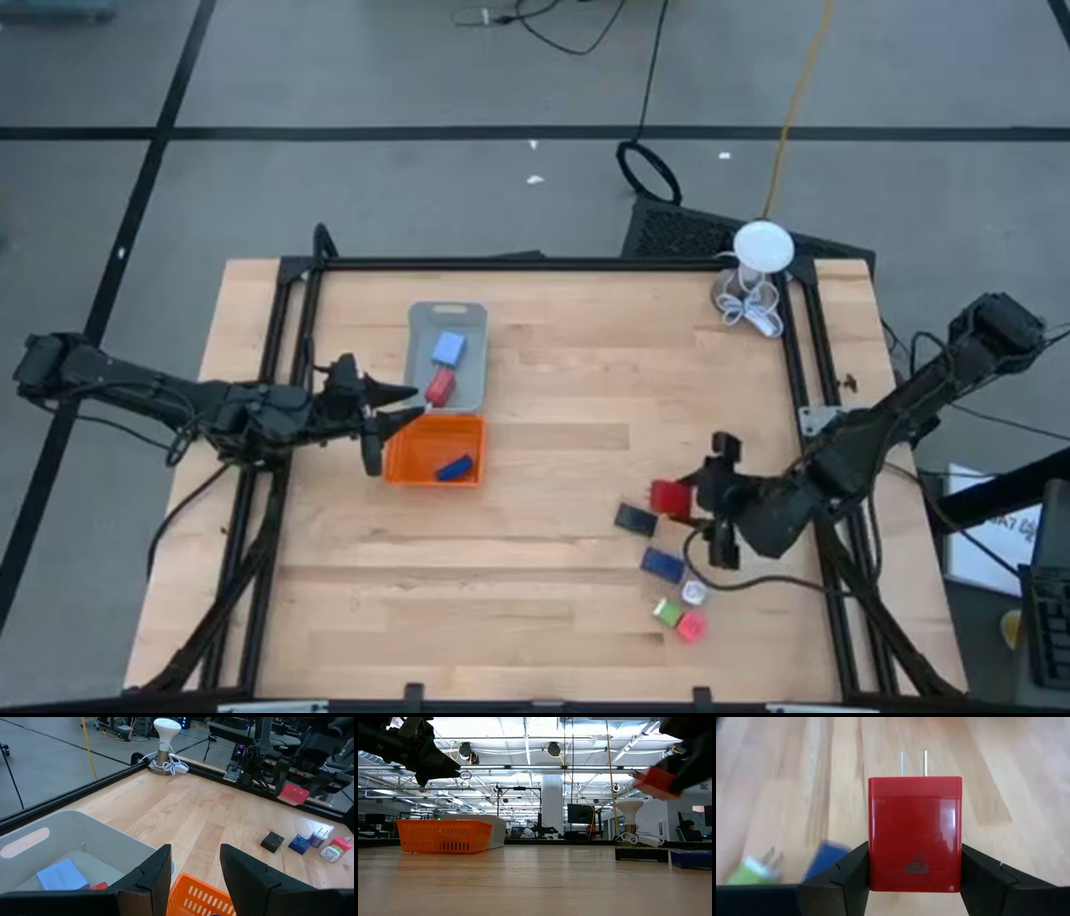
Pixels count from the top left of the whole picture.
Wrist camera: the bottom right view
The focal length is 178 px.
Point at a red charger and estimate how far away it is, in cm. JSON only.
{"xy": [915, 833], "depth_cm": 8.2}
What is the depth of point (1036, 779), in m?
0.262
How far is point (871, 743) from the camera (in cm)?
28.2
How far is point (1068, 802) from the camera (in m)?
0.245
